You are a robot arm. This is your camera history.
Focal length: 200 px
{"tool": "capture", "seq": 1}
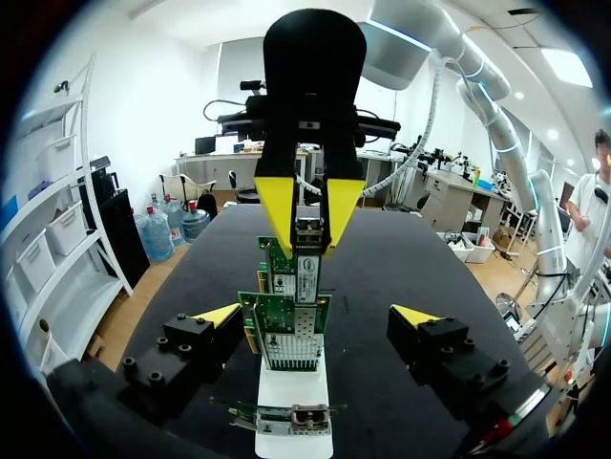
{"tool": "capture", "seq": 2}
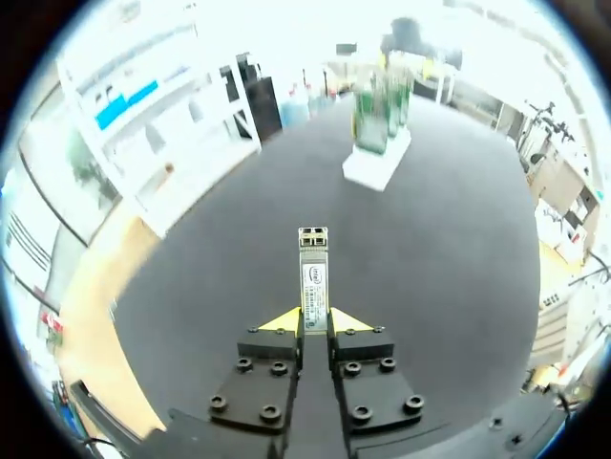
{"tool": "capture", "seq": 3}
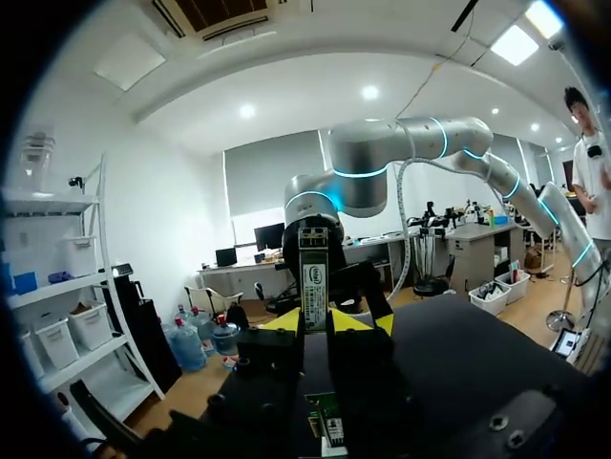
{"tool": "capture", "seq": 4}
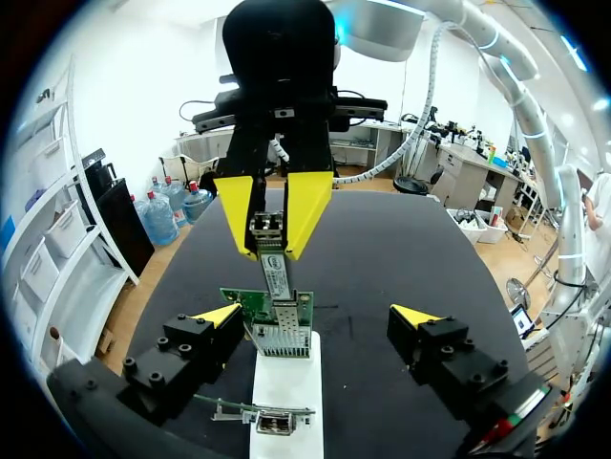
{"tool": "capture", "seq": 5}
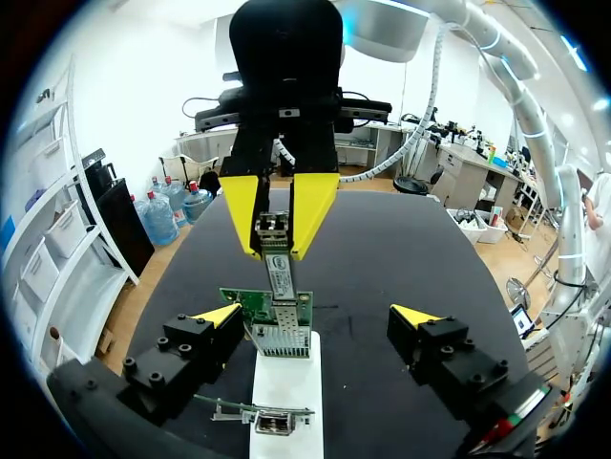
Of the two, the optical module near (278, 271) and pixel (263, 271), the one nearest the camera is the optical module near (278, 271).
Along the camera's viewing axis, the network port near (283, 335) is 16.5cm out.
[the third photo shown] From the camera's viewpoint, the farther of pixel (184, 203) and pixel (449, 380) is pixel (184, 203).
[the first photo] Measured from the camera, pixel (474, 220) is 173.6cm away.
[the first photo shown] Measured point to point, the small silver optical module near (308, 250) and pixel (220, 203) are 281.1cm apart.
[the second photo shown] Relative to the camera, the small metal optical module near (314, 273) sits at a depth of 10.2cm.
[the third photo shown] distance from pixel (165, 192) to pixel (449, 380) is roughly 279.2cm
